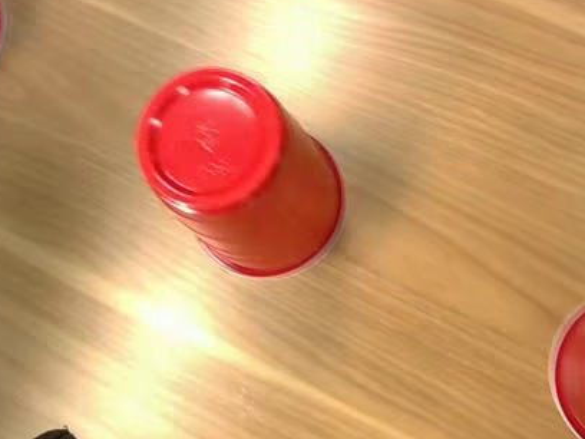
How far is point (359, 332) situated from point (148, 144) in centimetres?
16.1

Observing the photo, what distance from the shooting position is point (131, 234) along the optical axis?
1.171ft

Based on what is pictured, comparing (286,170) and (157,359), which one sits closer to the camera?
(286,170)

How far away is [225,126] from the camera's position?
23.6cm

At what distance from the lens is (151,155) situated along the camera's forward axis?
23.9 cm

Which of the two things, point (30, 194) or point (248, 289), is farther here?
point (30, 194)

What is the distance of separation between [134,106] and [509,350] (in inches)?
10.93

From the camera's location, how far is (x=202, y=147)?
0.773 feet

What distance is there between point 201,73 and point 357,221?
13.6 cm

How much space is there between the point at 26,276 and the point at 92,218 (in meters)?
0.055

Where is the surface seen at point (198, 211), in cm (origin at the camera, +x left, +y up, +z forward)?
(3.8, 0.3, 23.3)

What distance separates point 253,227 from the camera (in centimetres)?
25.8

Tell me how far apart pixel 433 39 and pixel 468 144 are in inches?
2.79

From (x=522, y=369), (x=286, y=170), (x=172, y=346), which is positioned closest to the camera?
(x=286, y=170)

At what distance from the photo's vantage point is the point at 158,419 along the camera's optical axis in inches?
13.06

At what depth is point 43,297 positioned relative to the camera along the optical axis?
35.9cm

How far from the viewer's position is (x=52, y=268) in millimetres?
361

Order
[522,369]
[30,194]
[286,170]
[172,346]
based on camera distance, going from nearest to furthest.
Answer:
1. [286,170]
2. [522,369]
3. [172,346]
4. [30,194]

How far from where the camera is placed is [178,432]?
32.9 cm

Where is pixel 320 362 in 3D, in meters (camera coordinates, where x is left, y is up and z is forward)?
(-0.017, -0.084, 0.323)

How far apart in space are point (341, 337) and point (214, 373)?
0.259 ft

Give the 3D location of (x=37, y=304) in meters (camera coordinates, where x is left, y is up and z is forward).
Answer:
(0.157, -0.054, 0.358)

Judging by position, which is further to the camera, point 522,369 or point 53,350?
point 53,350
